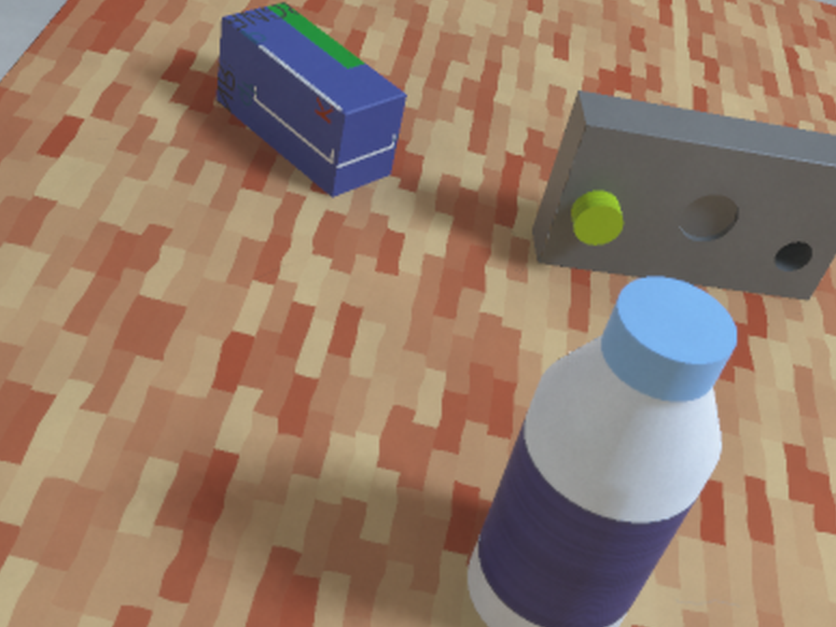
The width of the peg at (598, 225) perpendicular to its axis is 0.8 inches.
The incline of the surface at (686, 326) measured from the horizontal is 0°.
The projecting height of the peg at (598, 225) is 0.4 inches.
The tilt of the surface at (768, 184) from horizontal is 90°.
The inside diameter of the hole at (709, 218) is 0.9 inches.
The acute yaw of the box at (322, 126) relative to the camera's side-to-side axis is 46°.
